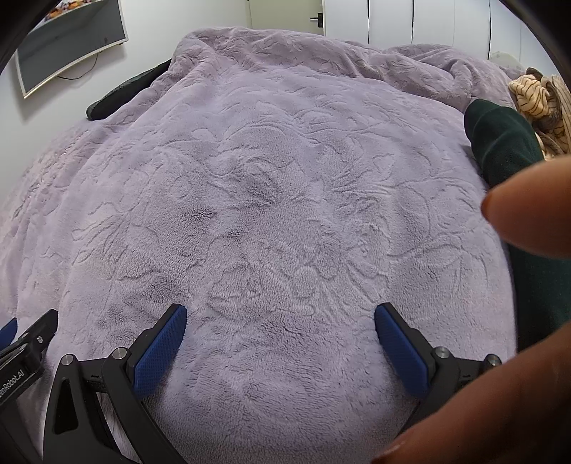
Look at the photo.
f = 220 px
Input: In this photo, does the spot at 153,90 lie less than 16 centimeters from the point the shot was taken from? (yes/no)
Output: no
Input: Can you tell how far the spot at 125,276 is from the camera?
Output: 10.0 centimeters.
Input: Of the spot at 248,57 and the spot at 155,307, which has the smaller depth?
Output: The spot at 155,307 is in front.
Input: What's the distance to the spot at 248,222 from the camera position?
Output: It's 11.9 centimeters away.
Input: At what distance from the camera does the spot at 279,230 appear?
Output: The depth is 11.6 centimeters.
